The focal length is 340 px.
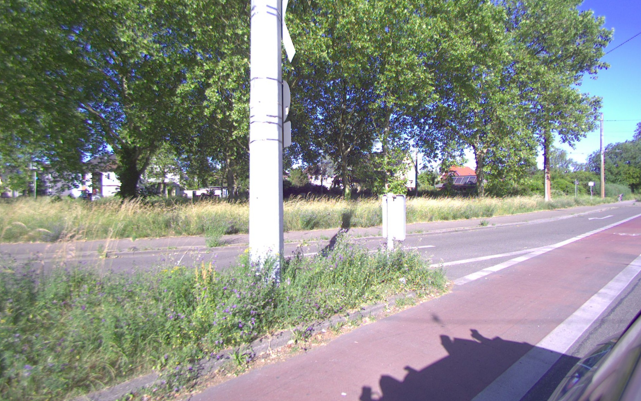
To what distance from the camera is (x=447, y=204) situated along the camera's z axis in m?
18.8

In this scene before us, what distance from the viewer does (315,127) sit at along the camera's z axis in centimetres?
3264

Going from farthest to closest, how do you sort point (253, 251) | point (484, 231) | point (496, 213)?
point (496, 213) > point (484, 231) > point (253, 251)

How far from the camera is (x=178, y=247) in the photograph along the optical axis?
964cm

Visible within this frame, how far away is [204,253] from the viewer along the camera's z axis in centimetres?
918

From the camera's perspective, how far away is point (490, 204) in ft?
65.5

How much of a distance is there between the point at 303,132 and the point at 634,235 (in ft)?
80.5

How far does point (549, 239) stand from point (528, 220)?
7193 millimetres

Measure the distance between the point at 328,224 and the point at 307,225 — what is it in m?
1.01

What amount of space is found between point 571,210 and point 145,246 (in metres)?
27.2

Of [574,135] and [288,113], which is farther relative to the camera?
[574,135]

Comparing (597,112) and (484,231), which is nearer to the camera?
(484,231)

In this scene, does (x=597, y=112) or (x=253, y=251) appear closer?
(x=253, y=251)

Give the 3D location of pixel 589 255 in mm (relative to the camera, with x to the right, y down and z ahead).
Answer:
(6447, 1270, 8208)

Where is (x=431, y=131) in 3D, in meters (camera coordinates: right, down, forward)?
(10.81, -6.45, 32.95)

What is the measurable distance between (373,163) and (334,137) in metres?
5.73

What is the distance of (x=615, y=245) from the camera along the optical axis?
9712 mm

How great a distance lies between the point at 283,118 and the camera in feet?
15.9

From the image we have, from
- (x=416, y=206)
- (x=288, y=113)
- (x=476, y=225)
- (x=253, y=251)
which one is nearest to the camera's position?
(x=288, y=113)

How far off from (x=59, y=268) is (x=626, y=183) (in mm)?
73147

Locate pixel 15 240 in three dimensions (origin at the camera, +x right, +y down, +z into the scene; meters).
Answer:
(-9.13, 1.16, 10.01)

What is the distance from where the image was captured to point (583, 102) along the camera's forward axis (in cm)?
2191

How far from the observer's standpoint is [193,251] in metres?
9.63
